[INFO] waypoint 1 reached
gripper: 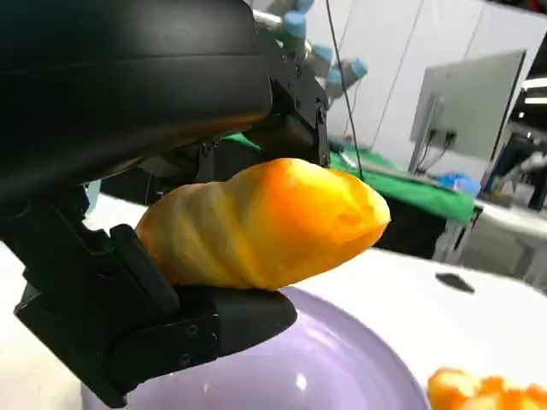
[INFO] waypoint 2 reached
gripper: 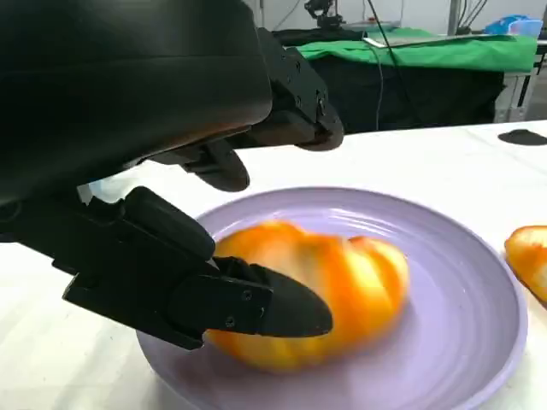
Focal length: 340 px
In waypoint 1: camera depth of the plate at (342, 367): 240 mm
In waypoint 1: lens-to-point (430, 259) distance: 851 mm
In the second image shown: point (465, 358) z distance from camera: 151 mm
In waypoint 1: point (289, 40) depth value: 1094 mm
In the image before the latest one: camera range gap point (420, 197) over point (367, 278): 368 mm
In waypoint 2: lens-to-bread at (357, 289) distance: 144 mm
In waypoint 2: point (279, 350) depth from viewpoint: 139 mm
